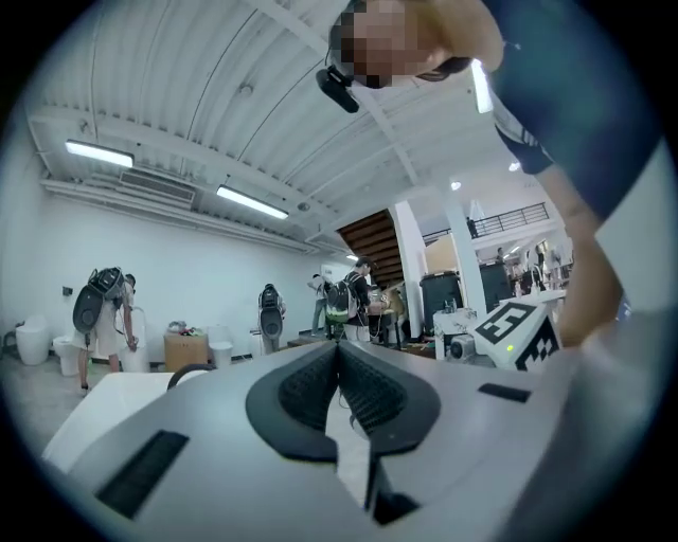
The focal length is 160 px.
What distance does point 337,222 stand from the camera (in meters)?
3.018

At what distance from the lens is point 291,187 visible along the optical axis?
226.2 cm

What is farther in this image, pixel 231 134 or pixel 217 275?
pixel 217 275

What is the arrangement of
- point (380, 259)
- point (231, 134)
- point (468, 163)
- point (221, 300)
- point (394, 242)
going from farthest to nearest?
1. point (380, 259)
2. point (394, 242)
3. point (221, 300)
4. point (468, 163)
5. point (231, 134)

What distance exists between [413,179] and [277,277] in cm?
325.6

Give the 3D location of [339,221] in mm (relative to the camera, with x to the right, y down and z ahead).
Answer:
(70, -878, 2997)

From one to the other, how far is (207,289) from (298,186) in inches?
92.43

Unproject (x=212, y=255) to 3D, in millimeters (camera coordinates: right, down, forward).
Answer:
(-2278, -215, 2518)

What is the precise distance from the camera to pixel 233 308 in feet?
8.684

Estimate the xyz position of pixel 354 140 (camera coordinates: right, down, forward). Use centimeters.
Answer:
(21.7, -149.3, 157.5)

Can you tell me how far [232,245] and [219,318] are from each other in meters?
1.424

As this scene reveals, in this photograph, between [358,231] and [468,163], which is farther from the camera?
[358,231]

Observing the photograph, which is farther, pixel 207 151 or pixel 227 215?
pixel 227 215

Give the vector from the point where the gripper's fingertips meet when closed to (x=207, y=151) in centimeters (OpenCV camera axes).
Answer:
(-150.4, -139.9, 119.3)

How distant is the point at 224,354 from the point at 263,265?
1.933 m

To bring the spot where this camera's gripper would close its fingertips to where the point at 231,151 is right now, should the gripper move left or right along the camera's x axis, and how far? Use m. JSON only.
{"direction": "left", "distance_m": 1.269}

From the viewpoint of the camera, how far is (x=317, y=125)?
1359 millimetres

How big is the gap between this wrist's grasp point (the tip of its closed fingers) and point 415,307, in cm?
251.6

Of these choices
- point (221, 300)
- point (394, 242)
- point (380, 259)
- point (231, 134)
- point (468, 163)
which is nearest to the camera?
point (231, 134)

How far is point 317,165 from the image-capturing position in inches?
75.96

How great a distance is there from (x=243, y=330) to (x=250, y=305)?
0.516 meters

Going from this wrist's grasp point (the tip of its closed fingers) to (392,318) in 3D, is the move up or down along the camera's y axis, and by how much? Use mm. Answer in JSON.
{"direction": "down", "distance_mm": 604}

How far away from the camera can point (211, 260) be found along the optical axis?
2.490m

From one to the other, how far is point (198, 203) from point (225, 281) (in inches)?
58.87

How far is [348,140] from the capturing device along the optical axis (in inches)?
61.79

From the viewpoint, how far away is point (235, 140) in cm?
134.3

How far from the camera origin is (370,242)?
11.526 feet
